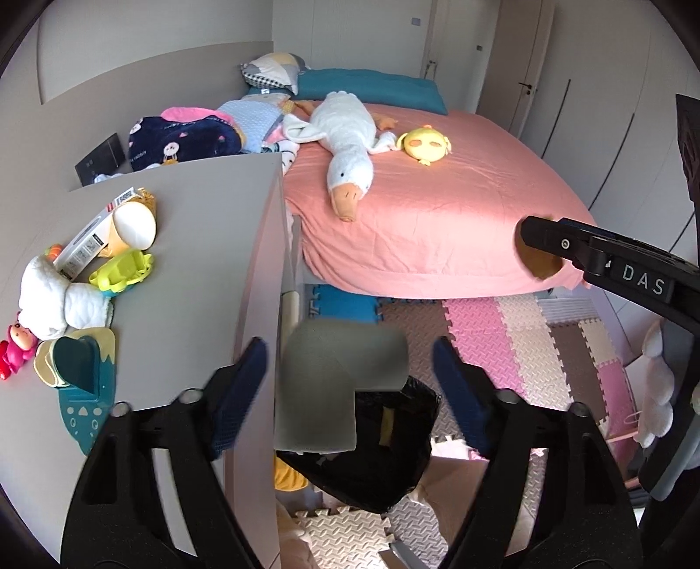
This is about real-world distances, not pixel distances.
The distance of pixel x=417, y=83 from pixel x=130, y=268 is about 210 cm.
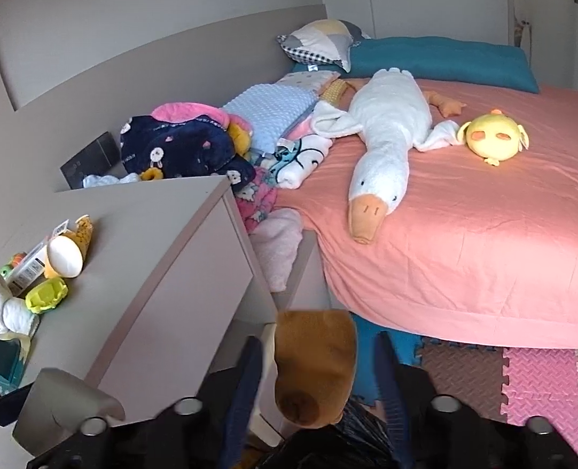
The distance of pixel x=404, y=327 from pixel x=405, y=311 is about 7 cm.
